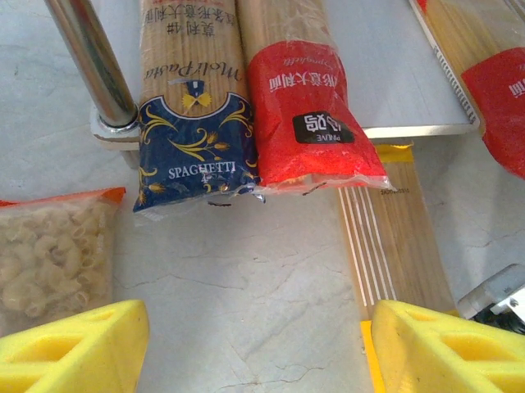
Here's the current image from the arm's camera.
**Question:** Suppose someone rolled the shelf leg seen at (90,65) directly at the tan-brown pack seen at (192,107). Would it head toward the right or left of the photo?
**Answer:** right

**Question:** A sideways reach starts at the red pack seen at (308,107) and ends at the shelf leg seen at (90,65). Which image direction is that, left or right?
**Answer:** left

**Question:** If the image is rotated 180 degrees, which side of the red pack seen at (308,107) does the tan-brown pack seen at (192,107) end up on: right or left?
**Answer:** right

